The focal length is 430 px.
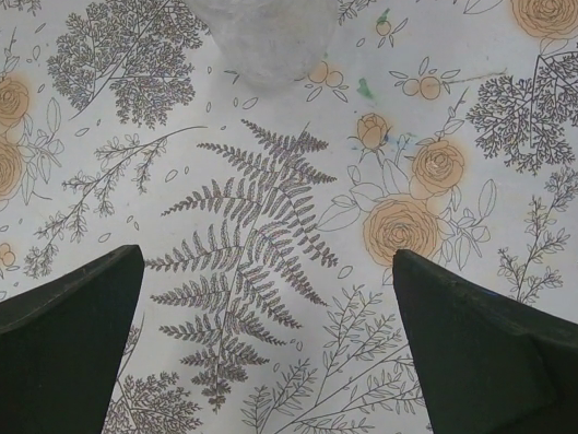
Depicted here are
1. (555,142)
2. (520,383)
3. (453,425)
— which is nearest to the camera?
(520,383)

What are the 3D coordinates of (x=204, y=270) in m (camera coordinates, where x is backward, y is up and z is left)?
(-0.233, -0.029, 0.046)

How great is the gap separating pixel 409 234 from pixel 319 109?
8.2cm

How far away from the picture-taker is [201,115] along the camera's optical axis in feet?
0.775

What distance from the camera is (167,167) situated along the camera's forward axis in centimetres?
23.6

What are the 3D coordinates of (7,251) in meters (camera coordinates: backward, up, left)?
(-0.239, -0.020, 0.163)

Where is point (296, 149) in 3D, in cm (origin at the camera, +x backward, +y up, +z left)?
(-23.3, 3.7, -0.4)

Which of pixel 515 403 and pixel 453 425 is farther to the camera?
pixel 453 425

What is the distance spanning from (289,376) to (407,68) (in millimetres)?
177

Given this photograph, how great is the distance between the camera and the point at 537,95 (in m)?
0.229

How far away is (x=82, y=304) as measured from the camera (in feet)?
0.342

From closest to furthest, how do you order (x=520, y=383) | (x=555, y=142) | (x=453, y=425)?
(x=520, y=383) → (x=453, y=425) → (x=555, y=142)

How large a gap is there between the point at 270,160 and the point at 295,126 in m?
0.023

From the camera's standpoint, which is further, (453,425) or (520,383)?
(453,425)

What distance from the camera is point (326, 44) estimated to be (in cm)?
23.0

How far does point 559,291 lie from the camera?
22.5 centimetres

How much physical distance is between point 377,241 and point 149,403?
6.00 inches

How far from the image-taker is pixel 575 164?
227 mm

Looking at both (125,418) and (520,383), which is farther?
(125,418)

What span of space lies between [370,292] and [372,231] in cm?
3.2

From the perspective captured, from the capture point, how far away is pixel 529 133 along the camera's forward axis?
8.99 inches

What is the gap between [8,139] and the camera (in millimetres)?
241

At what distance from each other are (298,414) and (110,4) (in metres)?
0.253
